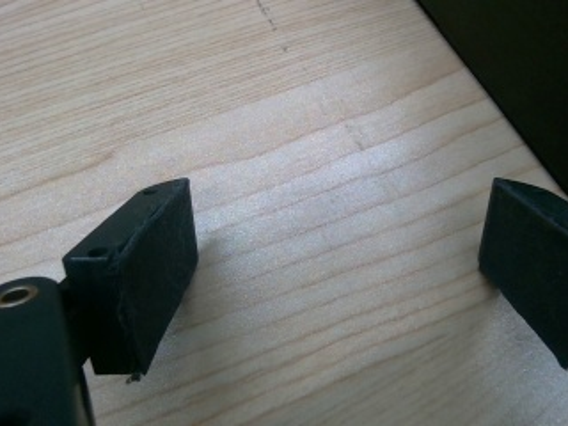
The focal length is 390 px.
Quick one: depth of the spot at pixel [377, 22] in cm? 13.7
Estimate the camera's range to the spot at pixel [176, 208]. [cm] 8.4
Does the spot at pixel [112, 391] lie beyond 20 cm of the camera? no
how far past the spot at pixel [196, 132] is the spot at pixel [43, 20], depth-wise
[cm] 2.4
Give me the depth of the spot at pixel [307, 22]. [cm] 13.9
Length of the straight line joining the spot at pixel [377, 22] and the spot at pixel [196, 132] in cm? 7.7
